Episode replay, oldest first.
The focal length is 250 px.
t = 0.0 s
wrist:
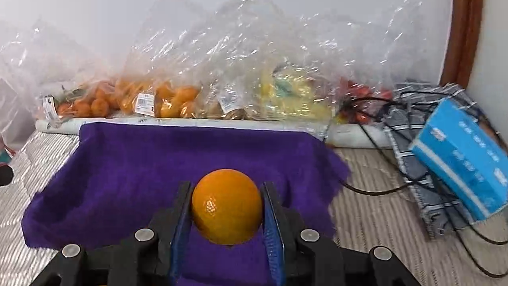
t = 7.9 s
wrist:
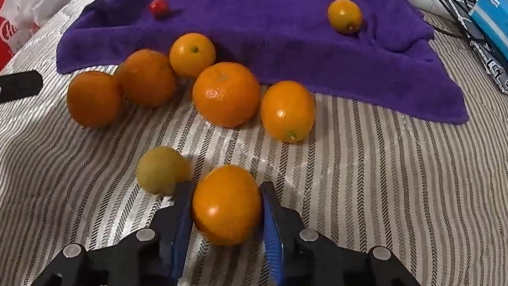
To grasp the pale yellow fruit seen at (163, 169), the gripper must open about 3 cm.
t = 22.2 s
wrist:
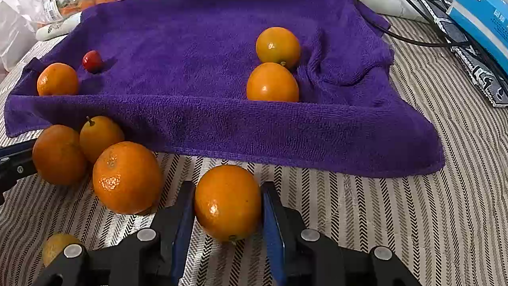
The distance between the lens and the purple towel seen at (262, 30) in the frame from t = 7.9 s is 15 cm.
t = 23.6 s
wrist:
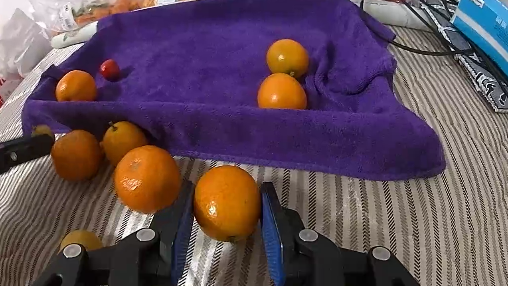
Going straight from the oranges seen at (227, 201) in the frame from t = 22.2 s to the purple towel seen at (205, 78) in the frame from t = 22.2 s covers 12 cm.
